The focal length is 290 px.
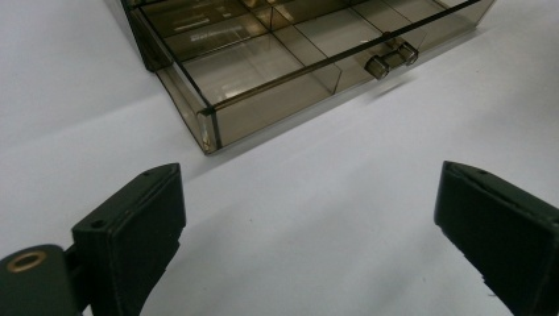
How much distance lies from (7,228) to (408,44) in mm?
212

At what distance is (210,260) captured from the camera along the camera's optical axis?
4.39 inches

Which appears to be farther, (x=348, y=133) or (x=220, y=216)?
(x=348, y=133)

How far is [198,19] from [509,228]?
173mm

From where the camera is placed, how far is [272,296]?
106 millimetres

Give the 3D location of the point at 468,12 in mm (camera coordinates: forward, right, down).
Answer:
(192, 128, -99)

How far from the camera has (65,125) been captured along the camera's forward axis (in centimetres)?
14.2

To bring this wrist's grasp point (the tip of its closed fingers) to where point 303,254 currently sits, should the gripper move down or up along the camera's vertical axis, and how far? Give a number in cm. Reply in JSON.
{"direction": "down", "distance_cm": 3.1}

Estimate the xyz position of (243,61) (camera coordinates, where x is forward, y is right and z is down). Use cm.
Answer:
(17.6, -2.3, -6.0)

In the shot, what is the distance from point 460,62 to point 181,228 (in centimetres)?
20.8

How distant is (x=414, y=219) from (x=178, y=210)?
100 mm

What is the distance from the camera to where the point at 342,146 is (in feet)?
0.48

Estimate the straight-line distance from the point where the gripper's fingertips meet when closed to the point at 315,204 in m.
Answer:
0.02

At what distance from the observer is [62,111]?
0.15 m

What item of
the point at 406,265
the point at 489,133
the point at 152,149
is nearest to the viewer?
the point at 406,265

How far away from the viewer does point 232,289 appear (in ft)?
0.35

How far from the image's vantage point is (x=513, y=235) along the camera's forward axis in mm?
62

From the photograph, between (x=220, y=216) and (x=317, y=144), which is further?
(x=317, y=144)

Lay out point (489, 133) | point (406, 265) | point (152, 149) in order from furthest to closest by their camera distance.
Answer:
point (489, 133) > point (152, 149) > point (406, 265)

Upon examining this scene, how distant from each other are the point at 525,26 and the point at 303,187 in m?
0.24

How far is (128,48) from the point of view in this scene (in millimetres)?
178

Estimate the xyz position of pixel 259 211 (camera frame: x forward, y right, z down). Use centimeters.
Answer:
(12.4, -0.9, 2.3)

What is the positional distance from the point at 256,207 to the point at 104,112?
9.5 centimetres

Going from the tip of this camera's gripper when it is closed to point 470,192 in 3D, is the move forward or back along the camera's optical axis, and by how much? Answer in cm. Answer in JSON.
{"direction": "back", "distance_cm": 4.1}

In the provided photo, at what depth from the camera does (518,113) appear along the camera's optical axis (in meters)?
0.17

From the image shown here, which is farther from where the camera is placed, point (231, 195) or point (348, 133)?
point (348, 133)

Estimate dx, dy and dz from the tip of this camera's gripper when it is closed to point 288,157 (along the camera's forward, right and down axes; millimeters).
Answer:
(27, -5, -8)
